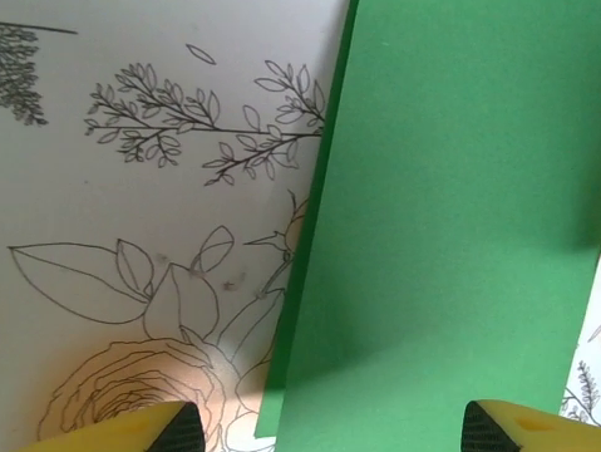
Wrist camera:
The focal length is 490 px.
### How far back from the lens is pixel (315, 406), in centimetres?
11.5 centimetres

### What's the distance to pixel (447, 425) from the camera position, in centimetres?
13.4 centimetres

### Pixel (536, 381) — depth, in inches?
5.5 inches

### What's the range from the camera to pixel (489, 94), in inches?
4.7 inches

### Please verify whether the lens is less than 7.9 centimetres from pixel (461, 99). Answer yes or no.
no

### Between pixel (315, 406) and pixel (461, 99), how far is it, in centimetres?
8.1 centimetres

